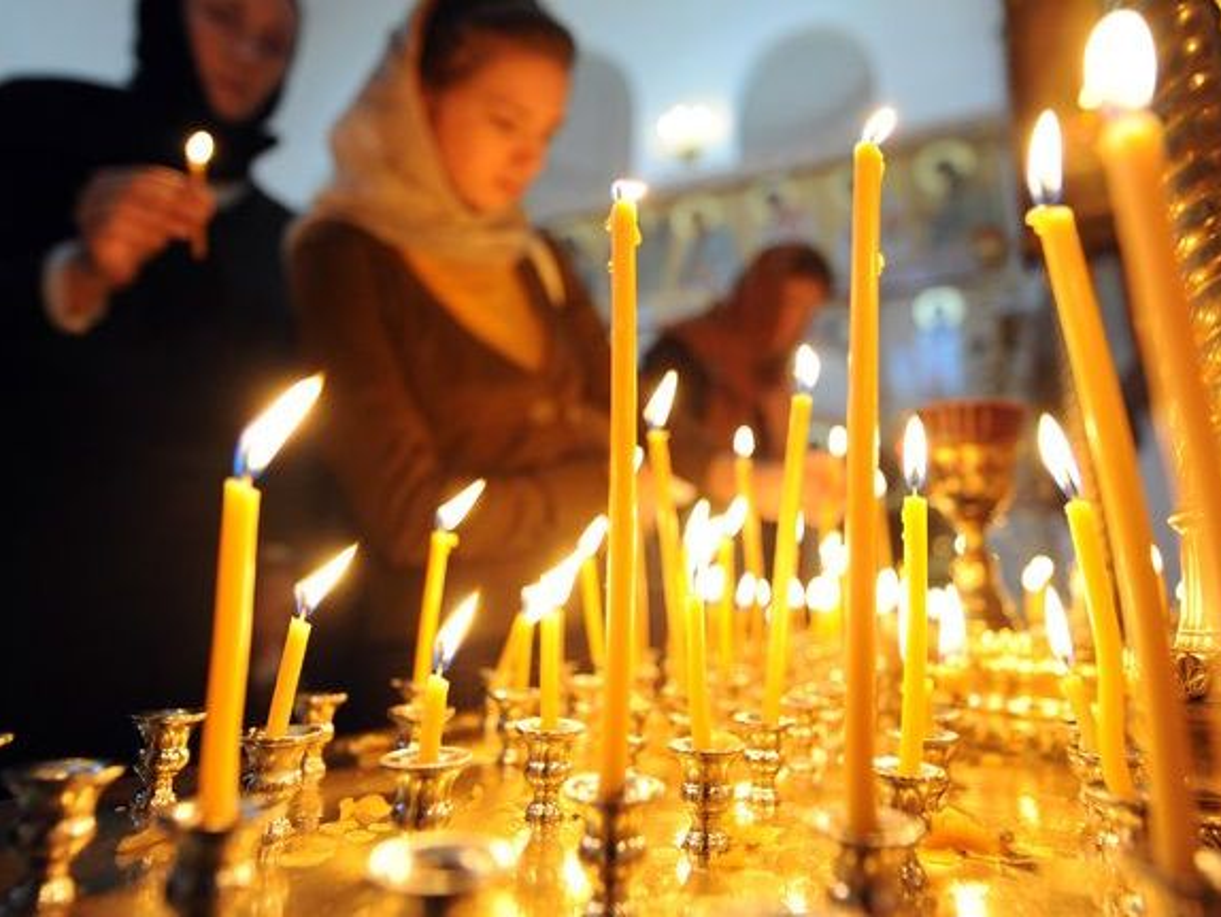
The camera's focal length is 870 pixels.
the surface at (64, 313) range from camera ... 65.8 cm.
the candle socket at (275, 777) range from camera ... 24.7 cm.
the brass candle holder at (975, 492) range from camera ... 54.8 cm.
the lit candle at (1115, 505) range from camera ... 16.0 cm.
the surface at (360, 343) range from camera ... 71.9 cm.
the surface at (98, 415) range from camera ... 69.7 cm.
